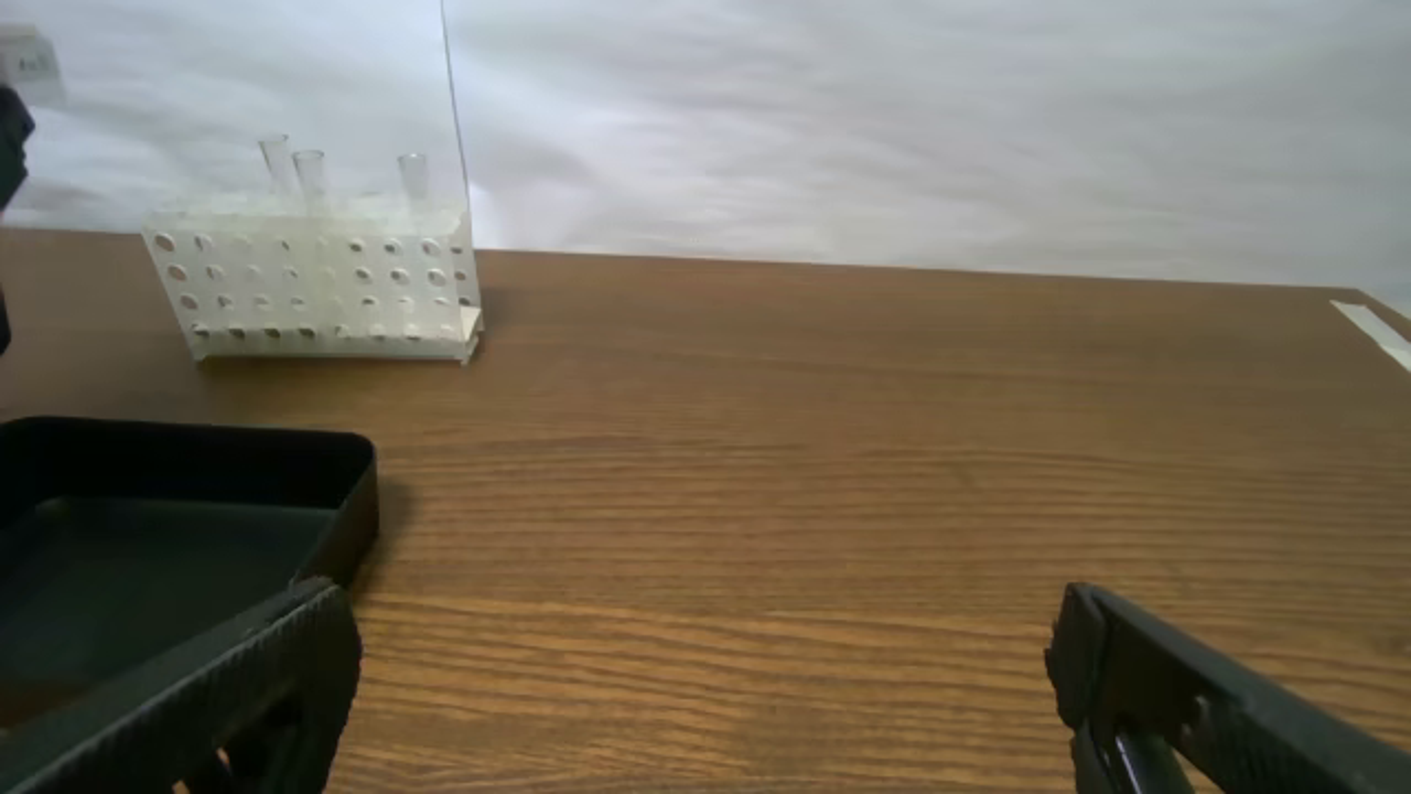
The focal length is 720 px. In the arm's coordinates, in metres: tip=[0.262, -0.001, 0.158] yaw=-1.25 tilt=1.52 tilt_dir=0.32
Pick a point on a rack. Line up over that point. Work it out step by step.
Rack: at (320, 283)
Going straight down, the gripper lands: below the picture
Offset right in the picture: about -0.234 m
Offset up in the picture: about 0.338 m
Picture right, in the arm's axes = (cos(yaw), sin(yaw)) = (cos(-1.25), sin(-1.25)) = (0.315, -0.949)
Picture up, in the arm's axes = (-sin(yaw), cos(yaw)) = (0.949, 0.315)
Move = offset right * picture right + offset up * picture up = -0.234 * (0.315, -0.949) + 0.338 * (0.949, 0.315) = (0.247, 0.329) m
Goal = tip + move = (0.262, -0.001) + (0.247, 0.329) = (0.509, 0.328) m
Distance to move = sqrt(0.247^2 + 0.329^2) = 0.411 m
Already lined up (within 0.02 m)? 0.411 >= 0.02, so no
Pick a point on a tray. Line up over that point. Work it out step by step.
Tray: at (201, 477)
Going straight down, the gripper lands: below the picture
Offset right in the picture: about -0.239 m
Offset up in the picture: about 0.203 m
Picture right, in the arm's axes = (cos(yaw), sin(yaw)) = (cos(-1.25), sin(-1.25)) = (0.315, -0.949)
Picture up, in the arm's axes = (-sin(yaw), cos(yaw)) = (0.949, 0.315)
Move = offset right * picture right + offset up * picture up = -0.239 * (0.315, -0.949) + 0.203 * (0.949, 0.315) = (0.117, 0.291) m
Goal = tip + move = (0.262, -0.001) + (0.117, 0.291) = (0.379, 0.290) m
Distance to move = sqrt(0.117^2 + 0.291^2) = 0.314 m
Already lined up (within 0.02 m)? 0.314 >= 0.02, so no
